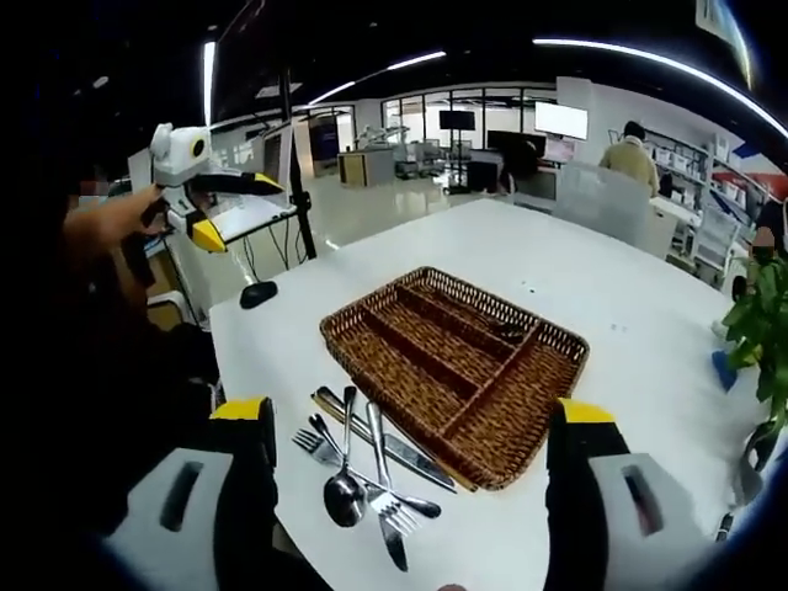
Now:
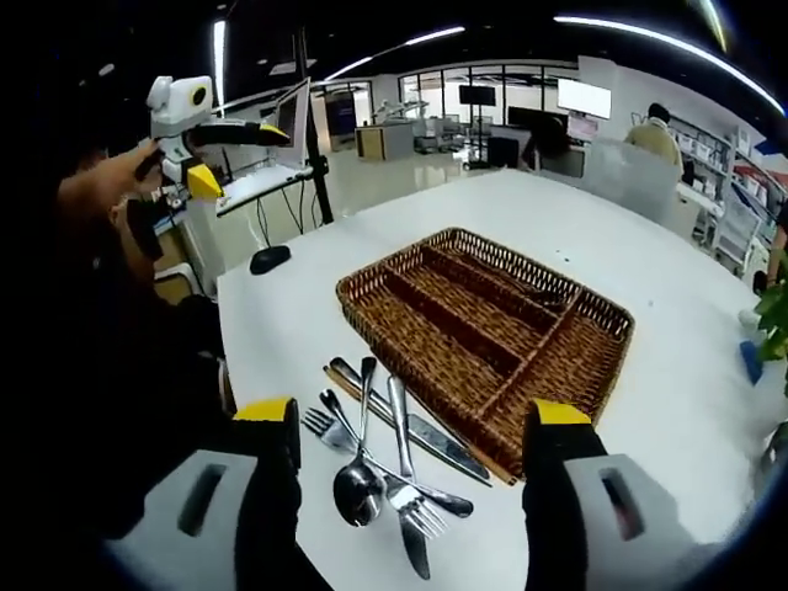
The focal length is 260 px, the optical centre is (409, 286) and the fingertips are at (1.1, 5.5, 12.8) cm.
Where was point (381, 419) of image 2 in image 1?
[361, 438]
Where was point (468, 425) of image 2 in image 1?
[433, 442]
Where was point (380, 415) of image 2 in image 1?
[360, 435]
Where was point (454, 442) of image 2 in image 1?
[424, 456]
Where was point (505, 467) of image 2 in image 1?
[466, 476]
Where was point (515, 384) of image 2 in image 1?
[474, 408]
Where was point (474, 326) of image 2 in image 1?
[438, 359]
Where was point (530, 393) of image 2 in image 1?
[489, 415]
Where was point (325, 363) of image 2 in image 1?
[313, 391]
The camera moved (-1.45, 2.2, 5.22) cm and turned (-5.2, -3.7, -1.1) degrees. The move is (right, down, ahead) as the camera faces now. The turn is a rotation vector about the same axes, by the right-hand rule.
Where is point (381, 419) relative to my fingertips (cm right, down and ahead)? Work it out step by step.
Match in image 1: (361, 438)
Lens distortion: too large to triangulate
Estimated depth ≈ 25.0 cm
Right of the camera ≈ -3.0 cm
Down from the camera ≈ 14.2 cm
From the fingertips = (right, down, depth) − fingertips = (-3.0, 14.2, 25.0) − (1.1, 5.5, 12.8) = (-4.1, 8.7, 12.2) cm
Between the fingers? no
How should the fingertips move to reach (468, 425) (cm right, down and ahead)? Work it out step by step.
Match in image 1: (433, 442)
Lens distortion: too large to triangulate
Estimated depth ≈ 21.0 cm
Right of the camera ≈ 5.4 cm
Down from the camera ≈ 12.8 cm
From the fingertips = (right, down, depth) − fingertips = (5.4, 12.8, 21.0) − (1.1, 5.5, 12.8) = (4.3, 7.3, 8.2) cm
Between the fingers? no
